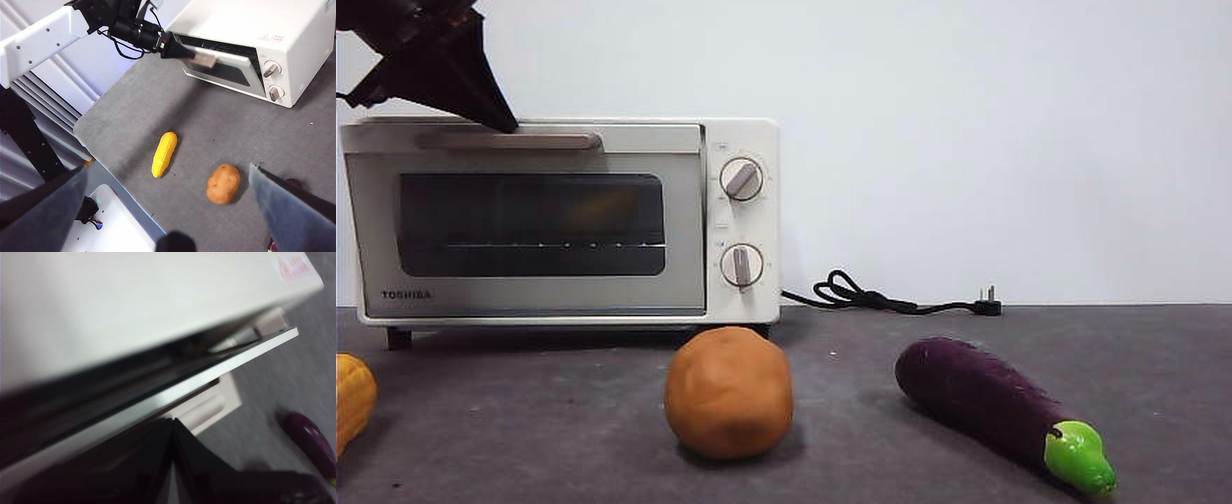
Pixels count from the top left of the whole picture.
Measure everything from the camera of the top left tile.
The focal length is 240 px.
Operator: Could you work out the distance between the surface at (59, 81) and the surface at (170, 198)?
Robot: Approx. 1182 mm.
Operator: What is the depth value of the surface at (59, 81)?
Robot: Approx. 1449 mm.
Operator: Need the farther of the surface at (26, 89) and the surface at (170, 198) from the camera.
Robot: The surface at (26, 89).
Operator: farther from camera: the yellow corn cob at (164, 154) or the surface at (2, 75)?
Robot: The yellow corn cob at (164, 154).
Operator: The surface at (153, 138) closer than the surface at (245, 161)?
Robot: No.
